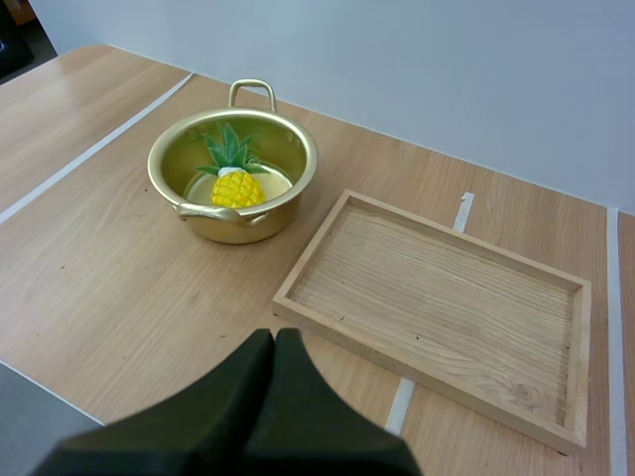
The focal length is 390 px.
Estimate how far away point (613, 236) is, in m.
0.431
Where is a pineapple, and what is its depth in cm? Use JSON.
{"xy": [236, 188], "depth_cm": 36.8}
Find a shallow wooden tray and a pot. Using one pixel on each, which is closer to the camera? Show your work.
Shallow wooden tray: pixel (468, 317), depth ≈ 35.0 cm
Pot: pixel (283, 144), depth ≈ 43.5 cm
Compare the depths: 35.0 < 43.5
Closer: shallow wooden tray
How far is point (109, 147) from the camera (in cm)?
48.1
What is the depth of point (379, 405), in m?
0.306
